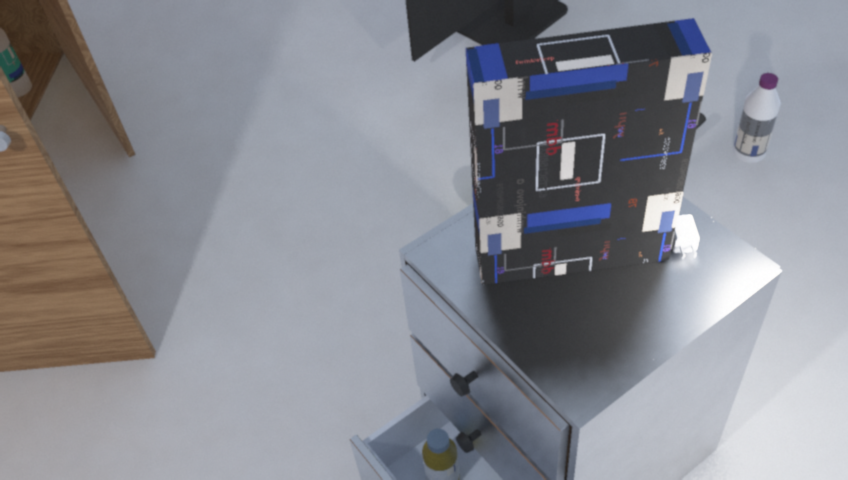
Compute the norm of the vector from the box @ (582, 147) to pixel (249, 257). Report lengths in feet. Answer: 2.9 feet
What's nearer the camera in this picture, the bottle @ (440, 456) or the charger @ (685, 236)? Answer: the charger
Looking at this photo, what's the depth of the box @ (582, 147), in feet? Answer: 2.8 feet
